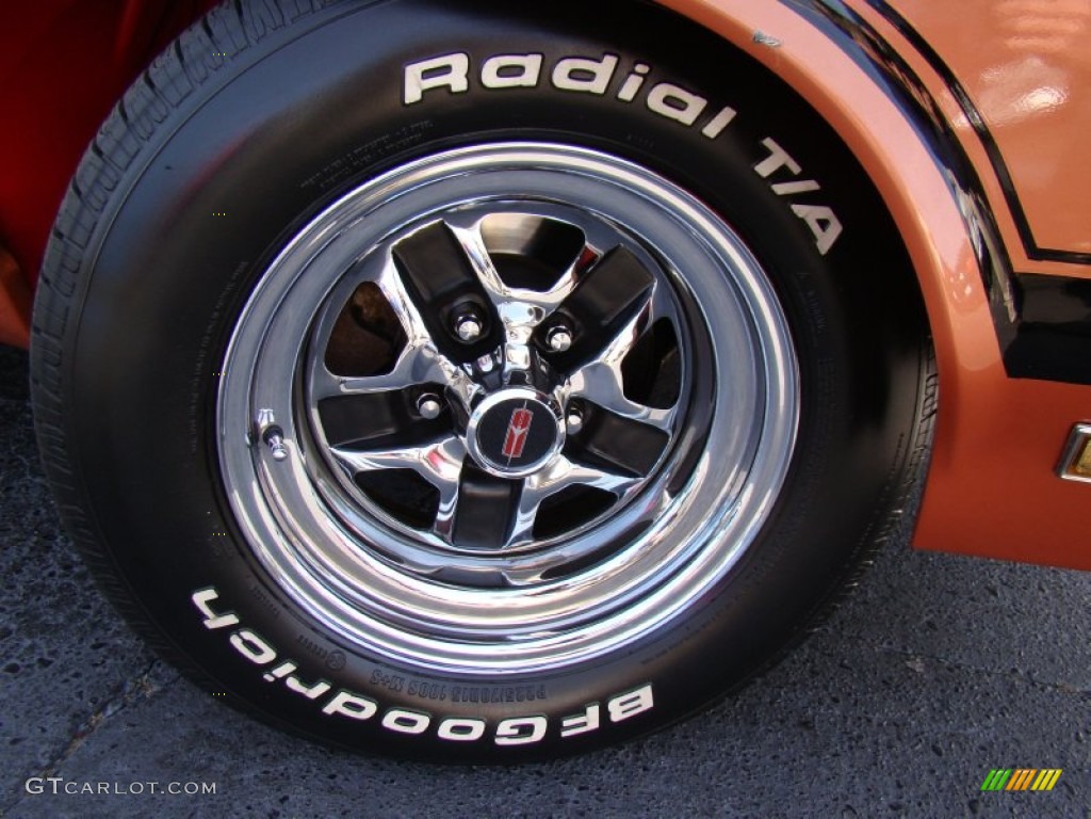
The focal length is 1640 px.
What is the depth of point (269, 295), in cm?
105.9
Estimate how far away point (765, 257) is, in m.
1.07
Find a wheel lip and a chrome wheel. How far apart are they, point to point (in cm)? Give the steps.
Wheel lip: at (628, 605), depth ≈ 120.5 cm
Chrome wheel: at (506, 410), depth ≈ 114.4 cm
Gap in the image plane ≈ 16.8 cm
Depth gap = 120.5 - 114.4 = 6.1 cm
Distance = √(gap in the image plane² + depth gap²) = √(16.8² + 6.1²) = 17.9 cm
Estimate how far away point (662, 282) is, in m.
1.17
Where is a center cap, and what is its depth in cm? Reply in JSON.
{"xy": [514, 433], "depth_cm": 115.1}
